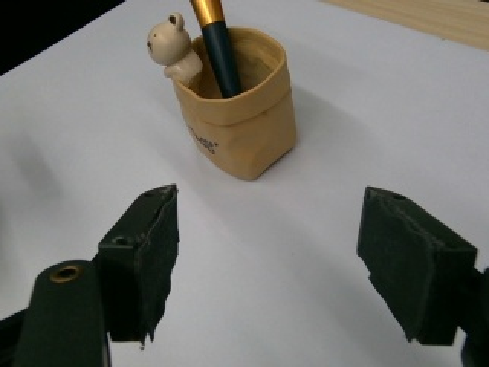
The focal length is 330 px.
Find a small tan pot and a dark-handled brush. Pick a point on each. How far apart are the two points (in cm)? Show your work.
Small tan pot: pixel (240, 115), depth ~ 19.0 cm
Dark-handled brush: pixel (217, 46), depth ~ 21.5 cm
Offset in the image plane ~ 5.2 cm
Depth offset = 21.5 - 19.0 = 2.5 cm
Straight-line distance = sqrt(offset in the image plane**2 + depth offset**2) = sqrt(5.2**2 + 2.5**2) = 5.8 cm
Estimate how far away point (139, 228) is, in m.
0.075
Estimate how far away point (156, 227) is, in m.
0.079
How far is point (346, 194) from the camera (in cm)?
21.5
